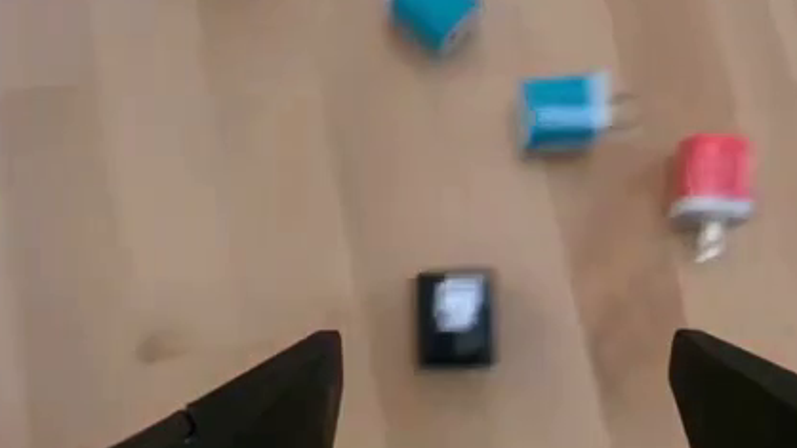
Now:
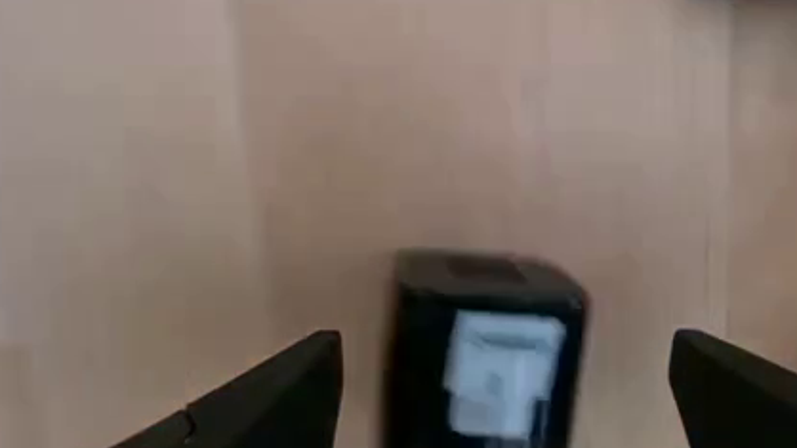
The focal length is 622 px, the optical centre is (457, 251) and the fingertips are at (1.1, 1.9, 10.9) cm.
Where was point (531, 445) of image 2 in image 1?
[475, 332]
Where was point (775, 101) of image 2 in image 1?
[572, 200]
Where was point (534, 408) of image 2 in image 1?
[474, 315]
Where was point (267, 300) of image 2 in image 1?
[358, 304]
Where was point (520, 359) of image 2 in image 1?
[466, 295]
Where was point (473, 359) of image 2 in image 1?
[445, 299]
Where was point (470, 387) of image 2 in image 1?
[447, 306]
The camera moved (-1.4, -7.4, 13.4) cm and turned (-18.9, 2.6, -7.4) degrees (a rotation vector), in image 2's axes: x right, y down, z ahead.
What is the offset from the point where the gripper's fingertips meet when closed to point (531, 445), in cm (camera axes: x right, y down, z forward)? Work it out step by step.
Match in image 1: (475, 332)
Lens distortion: small
Corrected for the turn = (475, 332) rotated by (18.9, -2.6, 7.4) degrees = (449, 125)
Shift in y = 125 - 445 = -320 px
Pixels from centre = 125 - 251 = -126 px
Depth = (focal length * move down - pixels from centre * move ahead) / shift = (622 * (-7.4) - (-126) * 13.4) / (-320) = (-4602.8 - (-1688.4)) / (-320) = -2914.4 / (-320) = 9.1 cm
Right of the camera = (x - centre x) * depth / focal length = (531 - 457) * 9.1 / 622 = 1.1 cm
Down from the camera = (y - centre y) * depth / focal length = (445 - 251) * 9.1 / 622 = 2.8 cm
Offset = (right, down, depth) - fingertips = (1.1, 2.8, 9.1) - (1.1, 1.9, 10.9) = (0.0, 0.9, -1.8) cm
If I closed now, would that point be between the fingertips? yes
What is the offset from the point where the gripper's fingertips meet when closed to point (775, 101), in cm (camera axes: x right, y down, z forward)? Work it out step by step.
Match in image 1: (572, 200)
Lens distortion: small
Corrected for the turn = (572, 200) rotated by (18.9, -2.6, 7.4) degrees = (571, -3)
Shift in x = 571 - 775 = -204 px
Pixels from centre = 571 - 457 = 114 px
Depth = (focal length * move right - pixels from centre * move ahead) / shift = (622 * (-1.4) - 114 * 13.4) / (-204) = (-870.8 - 1527.6) / (-204) = -2398.4 / (-204) = 11.8 cm
Right of the camera = (x - centre x) * depth / focal length = (775 - 457) * 11.8 / 622 = 6.0 cm
Down from the camera = (y - centre y) * depth / focal length = (101 - 251) * 11.8 / 622 = -2.8 cm
Offset = (right, down, depth) - fingertips = (6.0, -2.8, 11.8) - (1.1, 1.9, 10.9) = (4.9, -4.7, 0.9) cm
If I closed now, would that point be between the fingertips? no
